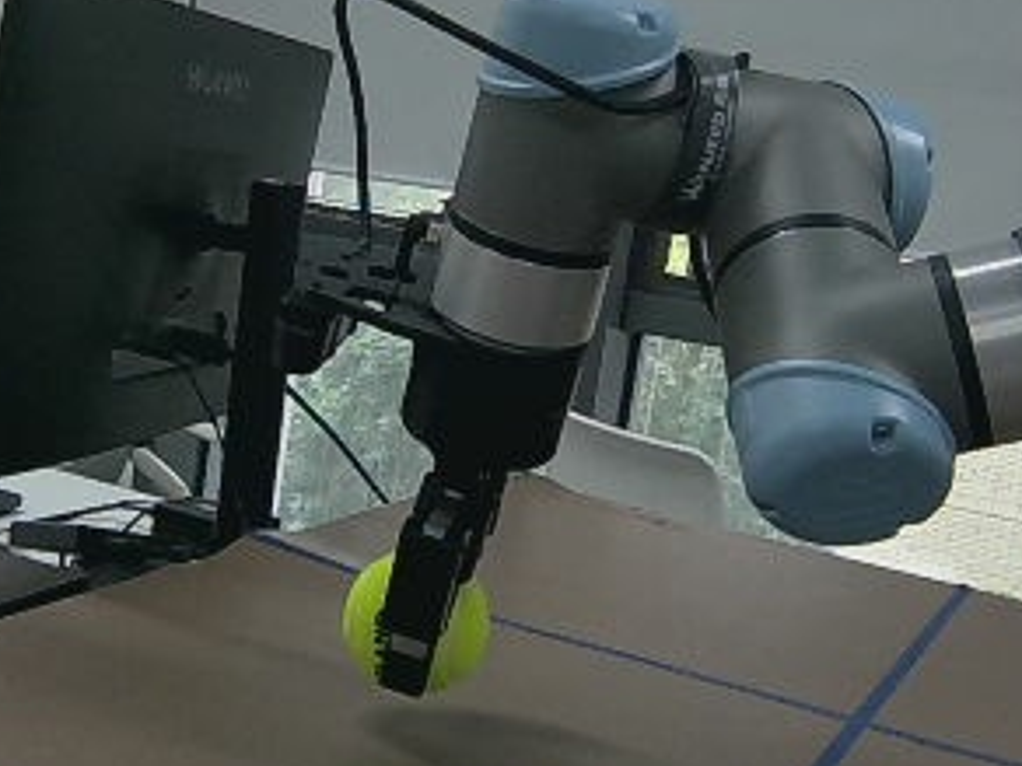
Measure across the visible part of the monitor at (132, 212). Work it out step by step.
Real span ≈ 31.7 cm
Opposite edges: (86, 457), (173, 0)
Span in the image = sqrt((173 - 86)^2 + (457 - 0)^2) = 465 px
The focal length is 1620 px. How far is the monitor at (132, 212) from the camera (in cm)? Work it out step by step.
Distance from the camera = focal length * real span / span in the image = 1620 * 31.7 / 465 = 110.4 cm
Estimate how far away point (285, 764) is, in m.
0.703
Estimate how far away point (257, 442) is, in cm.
117.4
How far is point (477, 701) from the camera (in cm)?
82.2
